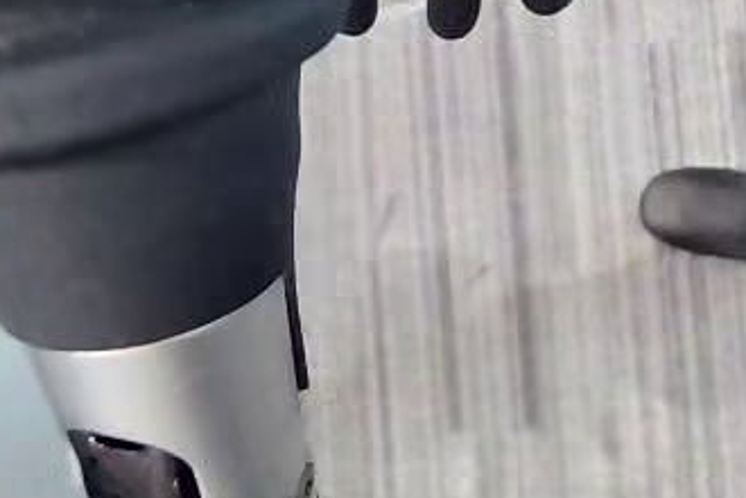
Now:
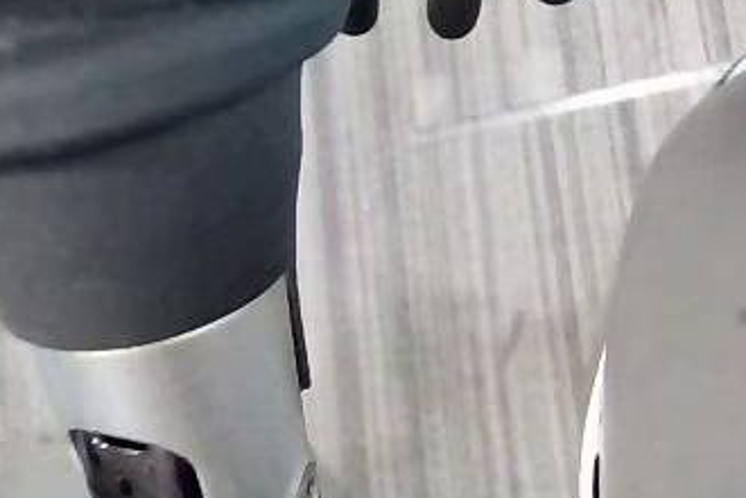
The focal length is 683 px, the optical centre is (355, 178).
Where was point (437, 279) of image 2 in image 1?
[322, 170]
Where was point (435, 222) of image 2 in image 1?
[323, 116]
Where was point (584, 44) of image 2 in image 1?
out of view
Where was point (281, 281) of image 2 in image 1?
on the gripper
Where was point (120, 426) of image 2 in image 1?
on the gripper
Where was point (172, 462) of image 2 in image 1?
on the gripper
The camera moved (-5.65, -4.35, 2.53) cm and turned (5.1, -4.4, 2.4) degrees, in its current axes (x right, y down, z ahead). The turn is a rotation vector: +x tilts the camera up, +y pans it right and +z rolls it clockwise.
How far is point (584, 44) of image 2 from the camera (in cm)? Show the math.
In image 1: out of view, so can't triangulate
Depth ≈ 62.1 cm
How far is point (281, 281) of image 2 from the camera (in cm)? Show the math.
In image 1: it moves with the camera, so can't triangulate
Depth ≈ 6.5 cm
